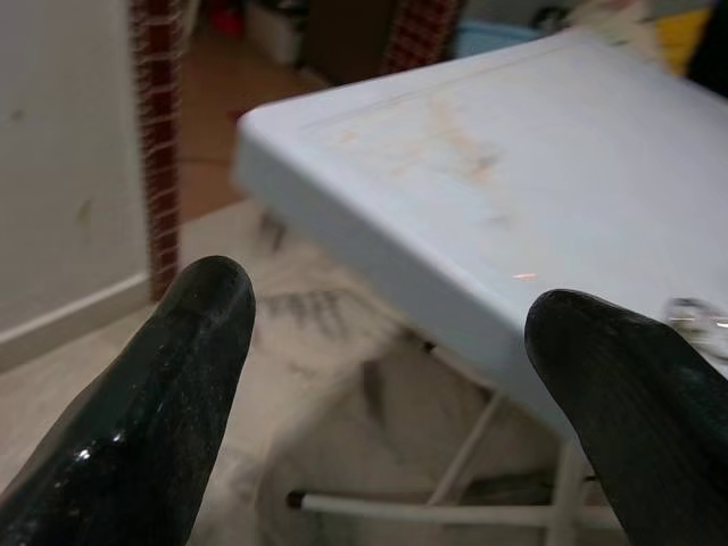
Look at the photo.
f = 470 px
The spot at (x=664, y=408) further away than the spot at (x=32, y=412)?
No
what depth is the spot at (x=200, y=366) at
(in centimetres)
6.9 cm
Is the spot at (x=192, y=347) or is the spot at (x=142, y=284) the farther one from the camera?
The spot at (x=142, y=284)
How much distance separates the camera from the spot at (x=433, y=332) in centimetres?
23.9 cm
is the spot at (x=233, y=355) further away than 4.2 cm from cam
Yes
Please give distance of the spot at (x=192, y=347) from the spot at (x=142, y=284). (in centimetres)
97.4 cm
